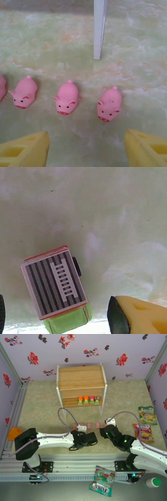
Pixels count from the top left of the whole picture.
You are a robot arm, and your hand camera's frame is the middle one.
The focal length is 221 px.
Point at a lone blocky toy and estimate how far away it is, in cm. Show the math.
Position in the image: (56, 288)
Endpoints: (33, 300), (80, 283)
Size in pixels = √((80 − 33)² + (300 − 283)²) = 50 px
Actual size ≈ 2.5 cm
Depth = focal length × actual size ÷ size in pixels = 221 × 2.5 ÷ 50 = 11.1 cm
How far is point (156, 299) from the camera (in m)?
0.145
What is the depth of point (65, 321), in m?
0.115
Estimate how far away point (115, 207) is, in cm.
14.8
